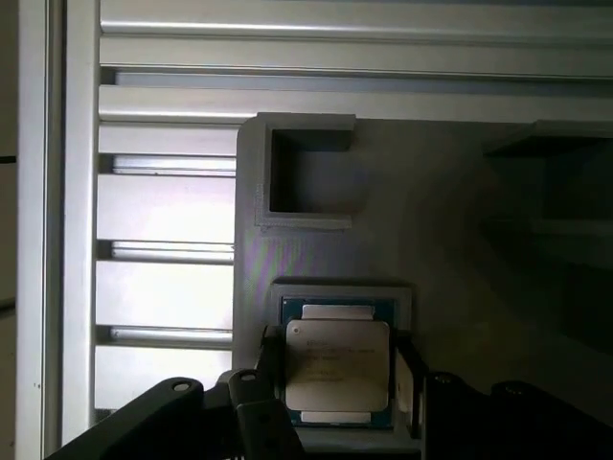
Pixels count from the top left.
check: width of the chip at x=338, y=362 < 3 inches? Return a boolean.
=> True
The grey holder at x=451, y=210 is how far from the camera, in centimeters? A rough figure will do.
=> 16 centimeters.
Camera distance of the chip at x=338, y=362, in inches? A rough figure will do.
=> 6 inches.
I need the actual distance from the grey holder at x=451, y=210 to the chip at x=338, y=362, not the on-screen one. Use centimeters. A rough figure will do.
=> 8 centimeters.
